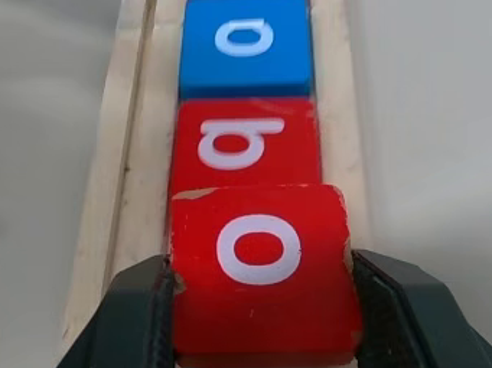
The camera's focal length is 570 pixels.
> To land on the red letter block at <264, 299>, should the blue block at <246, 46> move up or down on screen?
Down
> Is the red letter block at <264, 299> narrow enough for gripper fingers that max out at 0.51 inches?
No
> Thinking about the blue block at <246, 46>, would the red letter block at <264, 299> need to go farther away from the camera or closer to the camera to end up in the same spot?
Farther
